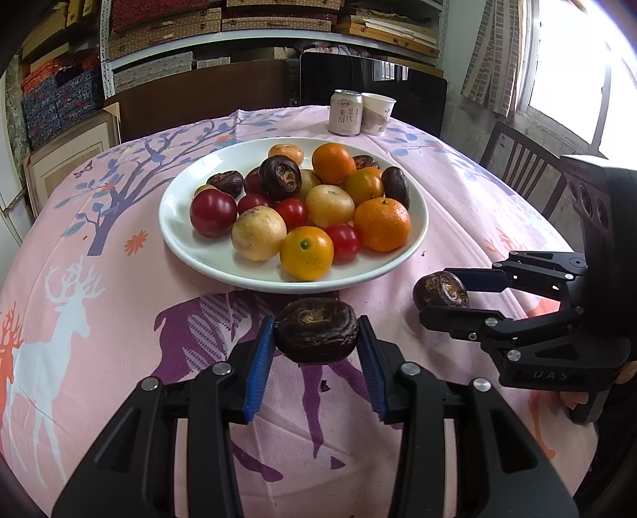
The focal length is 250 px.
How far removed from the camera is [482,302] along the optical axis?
0.175 metres

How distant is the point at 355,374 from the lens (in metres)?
0.139

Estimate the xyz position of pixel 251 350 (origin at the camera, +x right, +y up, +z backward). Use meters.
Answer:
(-0.026, -0.035, -0.092)

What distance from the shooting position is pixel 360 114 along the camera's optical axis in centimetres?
40.9

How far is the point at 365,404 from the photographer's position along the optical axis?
12.6cm

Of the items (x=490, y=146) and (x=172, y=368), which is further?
(x=490, y=146)

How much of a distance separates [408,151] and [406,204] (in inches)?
9.78

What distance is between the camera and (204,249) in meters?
0.185

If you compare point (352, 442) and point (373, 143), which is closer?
point (352, 442)

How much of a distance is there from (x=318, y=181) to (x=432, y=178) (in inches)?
8.06

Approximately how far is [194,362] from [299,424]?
0.076 m

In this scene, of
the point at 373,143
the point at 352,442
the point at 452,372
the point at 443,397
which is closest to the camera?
the point at 443,397

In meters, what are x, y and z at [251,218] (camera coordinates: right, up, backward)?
(-0.043, 0.030, -0.160)

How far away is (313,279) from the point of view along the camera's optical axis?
158 mm

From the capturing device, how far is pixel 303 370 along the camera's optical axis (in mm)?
140

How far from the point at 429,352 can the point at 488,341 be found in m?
0.053

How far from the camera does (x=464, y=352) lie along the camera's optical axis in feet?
0.479

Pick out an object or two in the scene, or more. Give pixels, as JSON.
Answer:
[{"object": "white plate", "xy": [187, 243]}]
